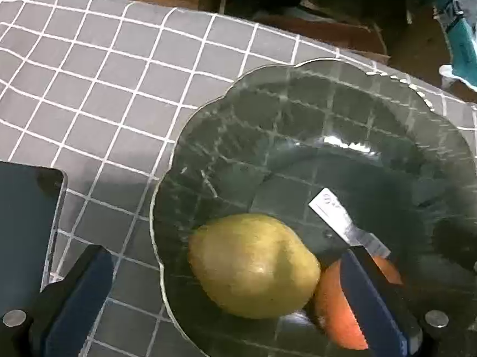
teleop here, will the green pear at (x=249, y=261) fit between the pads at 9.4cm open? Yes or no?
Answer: yes
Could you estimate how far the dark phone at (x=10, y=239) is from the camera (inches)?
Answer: 8.1in
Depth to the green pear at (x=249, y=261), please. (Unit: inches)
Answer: 7.0in
